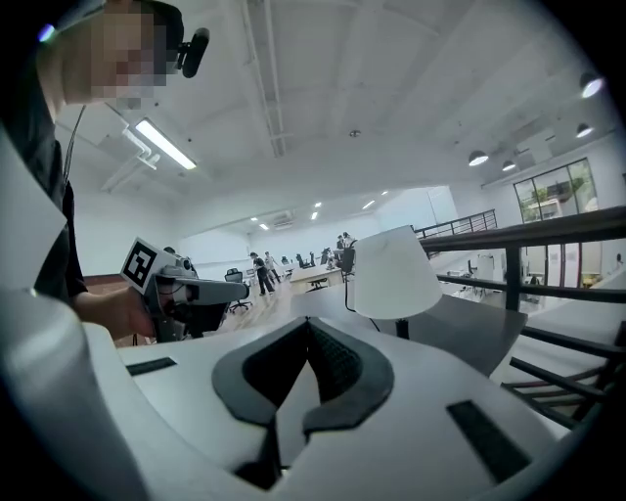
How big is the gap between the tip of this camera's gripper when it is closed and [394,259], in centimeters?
22.8

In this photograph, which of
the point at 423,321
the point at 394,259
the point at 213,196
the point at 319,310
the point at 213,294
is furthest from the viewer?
the point at 213,196

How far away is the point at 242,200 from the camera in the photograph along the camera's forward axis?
9.807 feet

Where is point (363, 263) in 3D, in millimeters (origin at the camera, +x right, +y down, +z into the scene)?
(109, 32, 306)

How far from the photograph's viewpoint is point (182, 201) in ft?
9.32

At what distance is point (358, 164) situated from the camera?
3049mm

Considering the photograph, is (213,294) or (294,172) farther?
(294,172)

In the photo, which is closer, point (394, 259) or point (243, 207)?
point (394, 259)

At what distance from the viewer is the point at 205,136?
1.84m

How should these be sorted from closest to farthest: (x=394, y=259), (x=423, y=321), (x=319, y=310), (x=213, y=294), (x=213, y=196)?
(x=213, y=294), (x=394, y=259), (x=423, y=321), (x=319, y=310), (x=213, y=196)

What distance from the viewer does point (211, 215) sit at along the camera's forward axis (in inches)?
116.77

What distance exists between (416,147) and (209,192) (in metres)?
5.31

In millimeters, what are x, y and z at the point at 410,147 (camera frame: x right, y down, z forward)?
(2546, -2649, 2991)

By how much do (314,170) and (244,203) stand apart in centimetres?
169.8

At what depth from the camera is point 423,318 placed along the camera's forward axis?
471mm

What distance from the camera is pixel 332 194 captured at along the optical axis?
3.12 meters

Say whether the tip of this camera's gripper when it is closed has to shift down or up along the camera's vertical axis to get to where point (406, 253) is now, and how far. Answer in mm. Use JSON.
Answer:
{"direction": "up", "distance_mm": 43}

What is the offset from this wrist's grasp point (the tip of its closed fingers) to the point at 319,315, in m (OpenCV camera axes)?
(0.045, 0.319, 0.676)

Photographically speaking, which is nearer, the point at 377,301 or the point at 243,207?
the point at 377,301

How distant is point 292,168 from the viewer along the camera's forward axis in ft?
9.80

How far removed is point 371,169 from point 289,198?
2.02 m

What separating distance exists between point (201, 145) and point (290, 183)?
6.283ft

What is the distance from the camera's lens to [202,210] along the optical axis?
2.93 meters

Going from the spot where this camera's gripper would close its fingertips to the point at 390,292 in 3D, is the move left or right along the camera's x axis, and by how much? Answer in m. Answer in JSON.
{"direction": "right", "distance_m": 0.152}

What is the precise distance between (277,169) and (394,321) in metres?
3.36

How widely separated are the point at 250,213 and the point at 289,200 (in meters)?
0.88

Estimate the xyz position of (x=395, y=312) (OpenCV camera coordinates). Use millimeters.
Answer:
(150, 115, 235)
